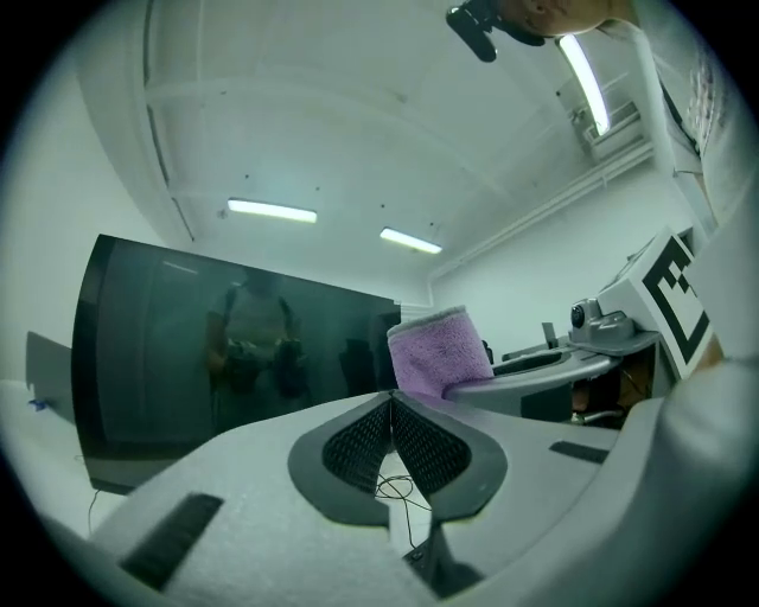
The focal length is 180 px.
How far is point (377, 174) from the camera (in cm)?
223.6
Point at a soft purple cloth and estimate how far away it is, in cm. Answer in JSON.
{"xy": [439, 351], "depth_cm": 11.6}
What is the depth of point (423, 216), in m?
3.034
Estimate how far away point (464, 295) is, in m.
3.526
